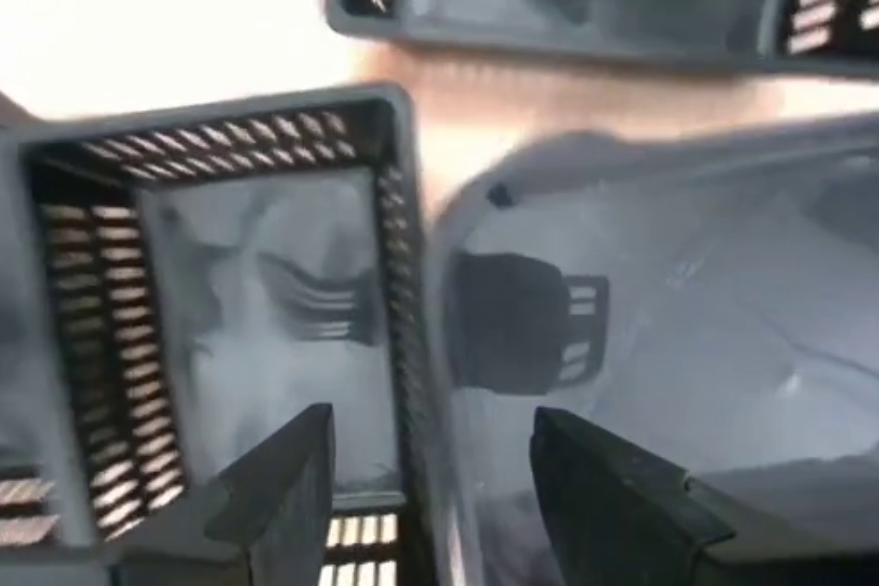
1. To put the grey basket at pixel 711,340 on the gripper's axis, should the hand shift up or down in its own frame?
Go down.
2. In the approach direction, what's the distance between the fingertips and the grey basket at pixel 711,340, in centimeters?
It's 9.9 cm.
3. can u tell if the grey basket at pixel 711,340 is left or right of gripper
The grey basket at pixel 711,340? right.
